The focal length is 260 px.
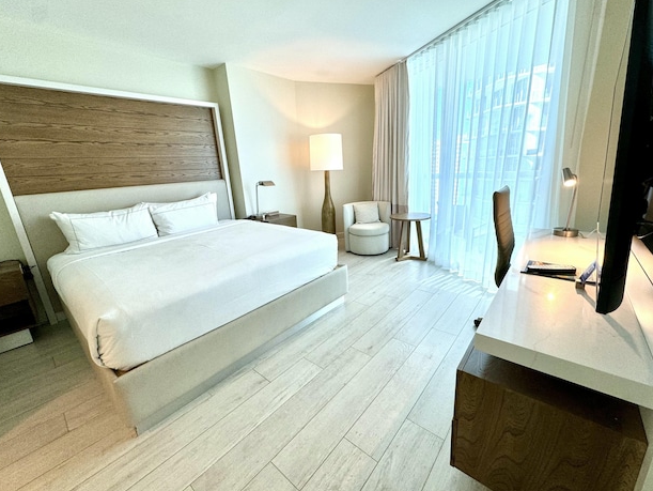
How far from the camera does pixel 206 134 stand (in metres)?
3.29

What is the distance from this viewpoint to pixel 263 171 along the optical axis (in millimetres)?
3666

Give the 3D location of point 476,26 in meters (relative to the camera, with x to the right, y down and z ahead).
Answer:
(1.37, -2.01, 2.39)

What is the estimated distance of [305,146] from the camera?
13.5ft

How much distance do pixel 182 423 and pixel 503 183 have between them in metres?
2.92

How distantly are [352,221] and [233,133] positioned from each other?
6.47 ft

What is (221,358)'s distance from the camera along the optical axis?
1.56 m

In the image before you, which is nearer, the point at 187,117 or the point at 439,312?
the point at 439,312

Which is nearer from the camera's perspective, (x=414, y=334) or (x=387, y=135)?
(x=414, y=334)

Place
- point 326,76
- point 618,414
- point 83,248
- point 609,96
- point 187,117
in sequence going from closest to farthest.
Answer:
1. point 618,414
2. point 609,96
3. point 83,248
4. point 187,117
5. point 326,76

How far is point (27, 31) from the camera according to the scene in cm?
213

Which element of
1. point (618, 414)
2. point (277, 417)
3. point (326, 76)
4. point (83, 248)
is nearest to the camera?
point (618, 414)

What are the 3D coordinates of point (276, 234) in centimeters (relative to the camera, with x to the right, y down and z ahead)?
(-45, -10, 238)

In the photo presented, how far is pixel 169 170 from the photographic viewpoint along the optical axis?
3.04 meters

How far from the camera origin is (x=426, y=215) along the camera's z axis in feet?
10.8

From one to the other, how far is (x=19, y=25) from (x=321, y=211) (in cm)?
346

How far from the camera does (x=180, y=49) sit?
268 centimetres

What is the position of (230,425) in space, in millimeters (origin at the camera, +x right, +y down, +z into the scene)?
(-489, 911, 1361)

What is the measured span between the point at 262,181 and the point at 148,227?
5.00 feet

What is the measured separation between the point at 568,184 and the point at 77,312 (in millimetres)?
2877

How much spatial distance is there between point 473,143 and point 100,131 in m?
3.62

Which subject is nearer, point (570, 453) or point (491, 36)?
point (570, 453)

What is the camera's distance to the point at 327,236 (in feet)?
7.48
